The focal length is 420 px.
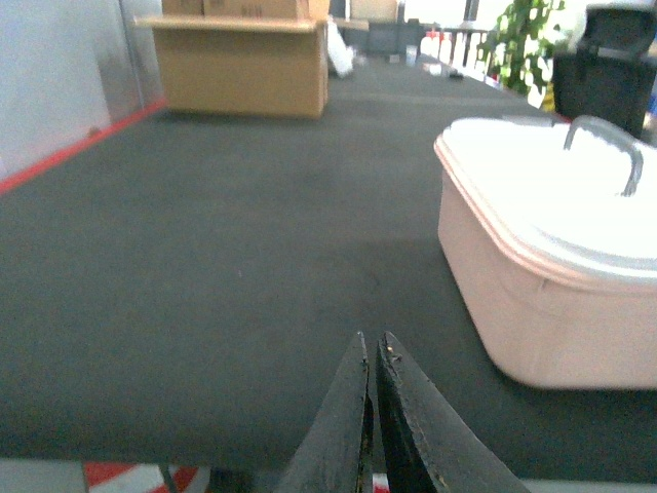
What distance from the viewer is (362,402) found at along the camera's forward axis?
76 millimetres

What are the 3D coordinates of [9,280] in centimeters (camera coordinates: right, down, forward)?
(-39.3, 2.9, 49.3)

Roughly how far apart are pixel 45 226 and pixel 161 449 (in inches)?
17.26

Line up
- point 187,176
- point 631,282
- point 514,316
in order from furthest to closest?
point 187,176 > point 514,316 > point 631,282

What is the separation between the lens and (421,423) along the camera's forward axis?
0.226 feet

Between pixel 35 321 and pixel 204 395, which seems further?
pixel 35 321

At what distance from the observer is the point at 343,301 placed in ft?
1.553

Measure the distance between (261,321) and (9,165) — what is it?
2.283ft

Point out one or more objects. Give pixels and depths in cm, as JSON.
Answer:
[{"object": "box", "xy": [545, 309], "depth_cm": 30.3}]

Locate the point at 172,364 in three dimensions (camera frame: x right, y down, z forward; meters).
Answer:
(-0.156, 0.102, 0.390)

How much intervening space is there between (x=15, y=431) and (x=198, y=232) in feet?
1.053

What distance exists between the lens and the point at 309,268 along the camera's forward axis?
0.531 metres

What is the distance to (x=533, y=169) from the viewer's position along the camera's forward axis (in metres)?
0.390

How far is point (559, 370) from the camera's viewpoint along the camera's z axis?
1.118 feet

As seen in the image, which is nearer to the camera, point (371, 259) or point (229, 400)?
point (229, 400)

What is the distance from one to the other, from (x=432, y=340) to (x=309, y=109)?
0.935m

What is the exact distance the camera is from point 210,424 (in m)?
0.349

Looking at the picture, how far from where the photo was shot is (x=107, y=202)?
68.4 centimetres
